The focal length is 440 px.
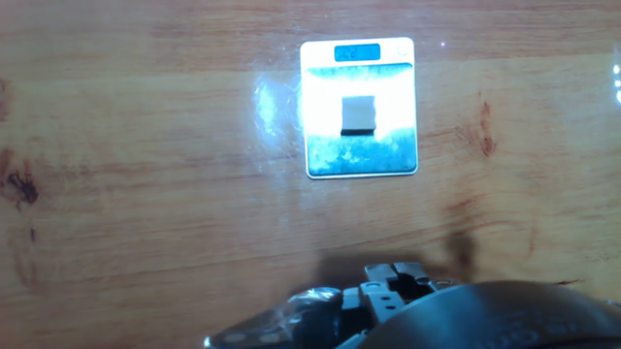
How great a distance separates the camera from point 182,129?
0.422 m

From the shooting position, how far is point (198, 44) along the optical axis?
42.2cm

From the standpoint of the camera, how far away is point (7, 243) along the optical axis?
16.64 inches

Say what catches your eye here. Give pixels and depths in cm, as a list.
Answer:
- blue display (356, 51): 41.1 cm
- scale (330, 154): 40.9 cm

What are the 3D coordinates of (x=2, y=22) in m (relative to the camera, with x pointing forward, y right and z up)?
(0.422, -0.304, 0.150)

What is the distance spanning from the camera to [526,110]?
421 mm

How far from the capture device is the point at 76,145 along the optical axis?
42.3 centimetres

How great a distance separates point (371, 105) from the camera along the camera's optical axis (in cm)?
38.0

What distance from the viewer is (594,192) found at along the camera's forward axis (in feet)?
1.383

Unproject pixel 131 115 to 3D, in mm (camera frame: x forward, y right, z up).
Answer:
(423, -178, 59)

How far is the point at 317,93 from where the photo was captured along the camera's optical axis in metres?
0.410

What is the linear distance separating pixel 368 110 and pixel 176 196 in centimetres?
20.0

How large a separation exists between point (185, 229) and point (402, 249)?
20.9 cm

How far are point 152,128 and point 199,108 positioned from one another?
4.9 centimetres

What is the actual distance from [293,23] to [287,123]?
9.5 cm
